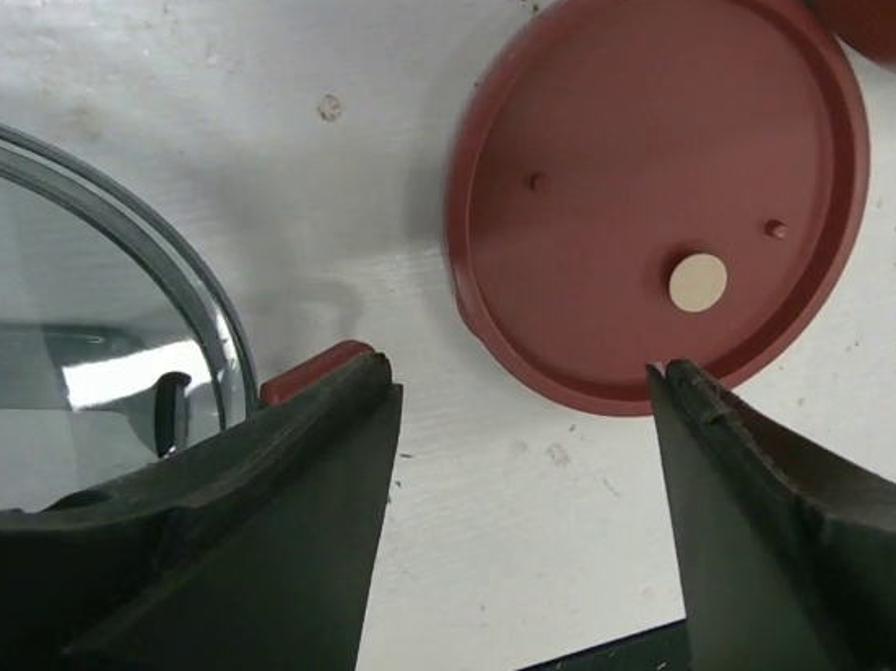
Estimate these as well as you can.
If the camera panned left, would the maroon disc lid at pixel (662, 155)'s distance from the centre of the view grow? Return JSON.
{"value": "yes"}
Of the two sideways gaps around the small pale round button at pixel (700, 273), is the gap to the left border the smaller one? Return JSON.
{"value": "no"}
